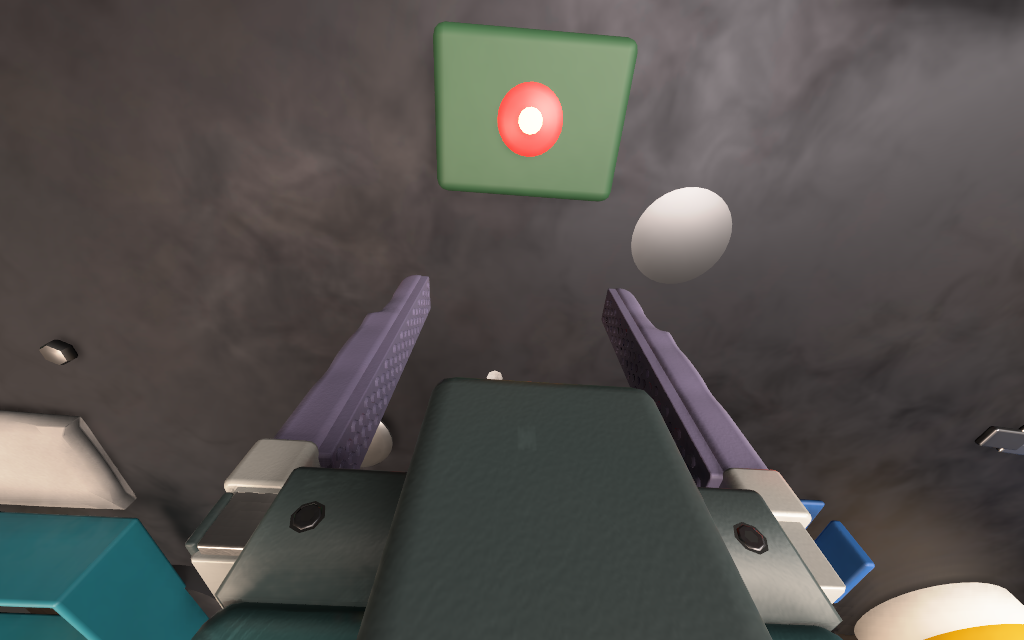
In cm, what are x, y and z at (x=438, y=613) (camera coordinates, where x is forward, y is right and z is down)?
(2.6, -0.5, 2.1)

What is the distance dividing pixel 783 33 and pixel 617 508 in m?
0.345

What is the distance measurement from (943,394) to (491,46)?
573mm

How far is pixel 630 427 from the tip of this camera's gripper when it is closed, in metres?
0.127

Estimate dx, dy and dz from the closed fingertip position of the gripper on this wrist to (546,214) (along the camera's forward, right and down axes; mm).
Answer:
(135, 26, -79)

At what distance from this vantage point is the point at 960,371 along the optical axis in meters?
0.380

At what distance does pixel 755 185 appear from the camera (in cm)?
29.1

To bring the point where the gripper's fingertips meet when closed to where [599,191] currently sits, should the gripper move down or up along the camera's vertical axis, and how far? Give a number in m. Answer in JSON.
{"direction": "up", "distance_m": 0.084}

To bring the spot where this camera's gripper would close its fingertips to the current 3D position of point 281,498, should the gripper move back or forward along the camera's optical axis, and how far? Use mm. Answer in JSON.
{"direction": "back", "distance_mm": 112}

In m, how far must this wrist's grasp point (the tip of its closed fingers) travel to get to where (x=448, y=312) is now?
0.193

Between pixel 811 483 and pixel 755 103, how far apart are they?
18.63 inches

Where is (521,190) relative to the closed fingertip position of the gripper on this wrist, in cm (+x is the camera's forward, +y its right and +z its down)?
(9.6, 0.4, -8.5)

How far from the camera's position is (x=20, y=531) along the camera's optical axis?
1.474 ft

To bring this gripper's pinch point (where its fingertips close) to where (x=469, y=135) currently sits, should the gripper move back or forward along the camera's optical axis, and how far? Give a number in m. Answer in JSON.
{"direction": "forward", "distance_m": 0.078}

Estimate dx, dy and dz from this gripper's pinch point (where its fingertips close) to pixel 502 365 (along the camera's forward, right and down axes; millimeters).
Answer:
(212, -13, 58)

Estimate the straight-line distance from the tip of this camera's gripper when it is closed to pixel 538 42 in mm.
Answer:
169

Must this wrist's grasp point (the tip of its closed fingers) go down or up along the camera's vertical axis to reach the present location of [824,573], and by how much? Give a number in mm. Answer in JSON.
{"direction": "down", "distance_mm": 54}

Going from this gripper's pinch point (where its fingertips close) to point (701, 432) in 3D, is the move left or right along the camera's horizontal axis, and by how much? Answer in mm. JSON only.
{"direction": "right", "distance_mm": 44}

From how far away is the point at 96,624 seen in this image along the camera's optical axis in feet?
1.413

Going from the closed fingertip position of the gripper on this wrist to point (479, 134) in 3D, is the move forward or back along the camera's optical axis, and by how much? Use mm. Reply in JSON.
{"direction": "forward", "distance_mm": 78}
